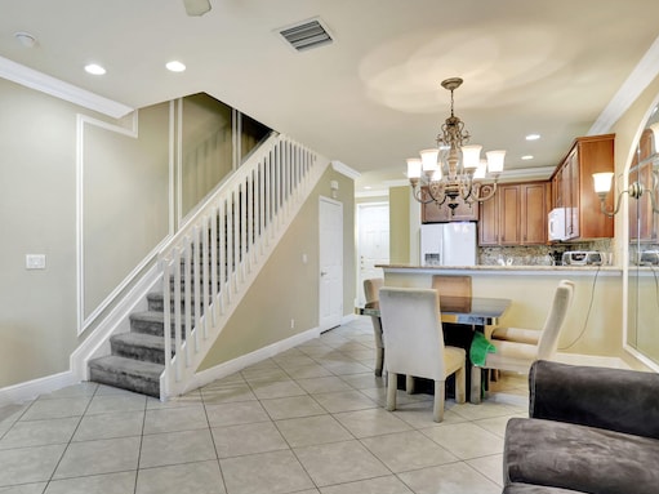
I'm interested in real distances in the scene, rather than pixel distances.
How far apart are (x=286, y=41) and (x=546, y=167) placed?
556 cm

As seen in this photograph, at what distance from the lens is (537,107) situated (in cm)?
396

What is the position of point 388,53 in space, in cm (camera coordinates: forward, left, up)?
(282, -42, 140)

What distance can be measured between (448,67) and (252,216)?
235cm

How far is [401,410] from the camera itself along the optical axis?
3.00m

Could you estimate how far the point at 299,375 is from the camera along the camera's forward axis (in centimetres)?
376

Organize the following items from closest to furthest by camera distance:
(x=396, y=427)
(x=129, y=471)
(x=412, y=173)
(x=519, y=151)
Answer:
(x=129, y=471), (x=396, y=427), (x=412, y=173), (x=519, y=151)

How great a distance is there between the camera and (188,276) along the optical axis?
124 inches

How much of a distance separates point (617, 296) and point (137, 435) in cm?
462

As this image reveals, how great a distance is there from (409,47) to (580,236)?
3.15 m

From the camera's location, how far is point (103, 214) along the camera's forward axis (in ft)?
11.4

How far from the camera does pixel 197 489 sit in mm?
1867

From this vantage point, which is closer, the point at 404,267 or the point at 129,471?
the point at 129,471

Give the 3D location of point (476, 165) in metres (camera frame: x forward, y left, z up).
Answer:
(3.17, -1.17, 0.65)

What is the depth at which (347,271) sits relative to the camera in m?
6.66

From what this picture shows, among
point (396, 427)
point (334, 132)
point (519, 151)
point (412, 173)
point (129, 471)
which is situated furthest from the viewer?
point (519, 151)

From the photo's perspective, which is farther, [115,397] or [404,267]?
[404,267]

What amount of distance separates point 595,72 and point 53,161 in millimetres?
4548

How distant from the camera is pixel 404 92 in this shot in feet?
11.4

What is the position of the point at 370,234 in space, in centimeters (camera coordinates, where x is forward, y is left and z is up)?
(868, -90, 29)

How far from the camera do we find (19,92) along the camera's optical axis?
284 cm

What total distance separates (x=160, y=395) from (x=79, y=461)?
36.3 inches

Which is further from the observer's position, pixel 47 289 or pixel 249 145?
pixel 249 145
